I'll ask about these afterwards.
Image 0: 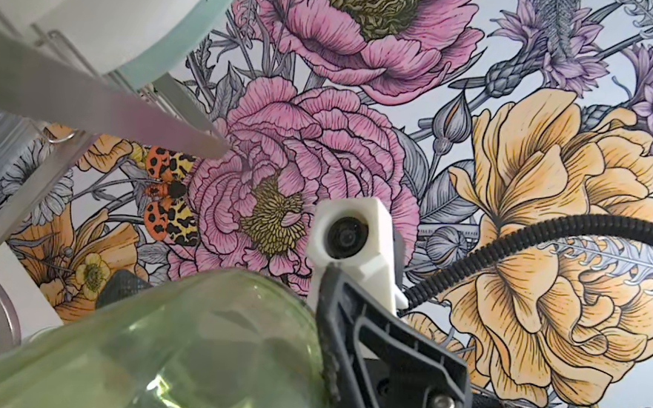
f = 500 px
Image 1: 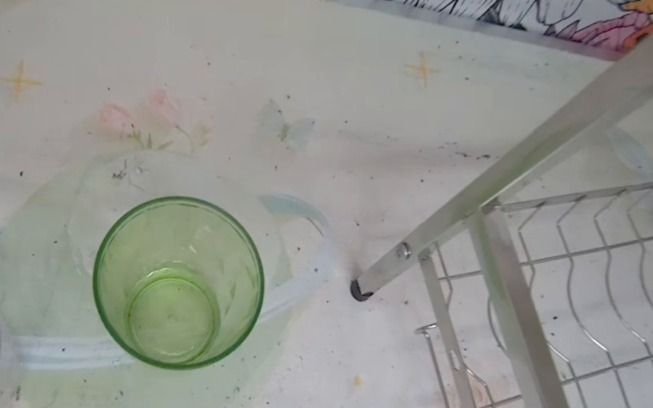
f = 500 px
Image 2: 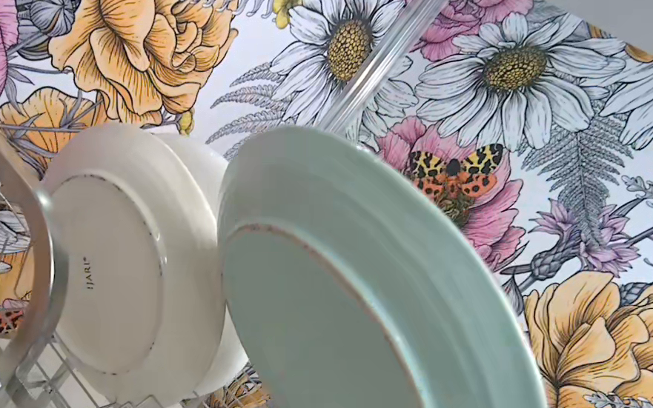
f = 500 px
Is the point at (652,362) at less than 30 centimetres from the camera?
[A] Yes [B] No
[B]
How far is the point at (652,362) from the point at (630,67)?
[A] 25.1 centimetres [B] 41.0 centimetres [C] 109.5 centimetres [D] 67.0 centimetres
[B]
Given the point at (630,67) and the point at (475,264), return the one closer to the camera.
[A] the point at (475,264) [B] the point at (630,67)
[A]
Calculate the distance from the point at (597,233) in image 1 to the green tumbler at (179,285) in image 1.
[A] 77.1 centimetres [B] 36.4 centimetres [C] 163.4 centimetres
[B]
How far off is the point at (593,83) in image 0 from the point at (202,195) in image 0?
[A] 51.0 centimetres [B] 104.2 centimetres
[A]
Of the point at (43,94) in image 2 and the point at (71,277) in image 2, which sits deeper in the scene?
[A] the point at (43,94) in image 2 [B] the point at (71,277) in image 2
[A]
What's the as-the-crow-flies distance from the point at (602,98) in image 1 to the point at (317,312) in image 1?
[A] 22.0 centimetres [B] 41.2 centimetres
[A]
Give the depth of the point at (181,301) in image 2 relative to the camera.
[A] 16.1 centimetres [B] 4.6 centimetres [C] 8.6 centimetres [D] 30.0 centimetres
[D]
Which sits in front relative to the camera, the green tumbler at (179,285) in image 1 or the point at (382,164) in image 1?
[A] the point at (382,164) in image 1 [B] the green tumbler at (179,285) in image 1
[B]
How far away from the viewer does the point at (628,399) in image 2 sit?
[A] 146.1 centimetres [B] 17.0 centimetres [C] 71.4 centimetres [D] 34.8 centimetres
[C]
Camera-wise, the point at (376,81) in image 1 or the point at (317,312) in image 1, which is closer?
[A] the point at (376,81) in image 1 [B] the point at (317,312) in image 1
[B]
